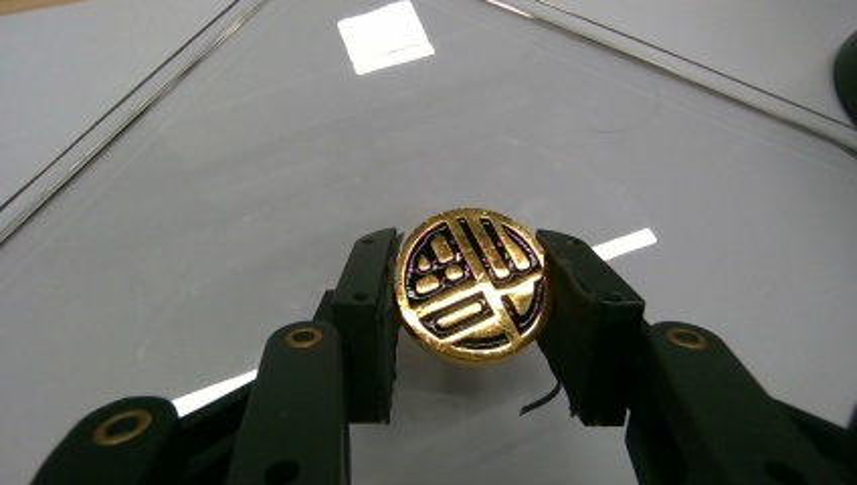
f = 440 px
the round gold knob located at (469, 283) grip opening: 0.028 metres
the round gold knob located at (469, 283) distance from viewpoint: 0.078 metres
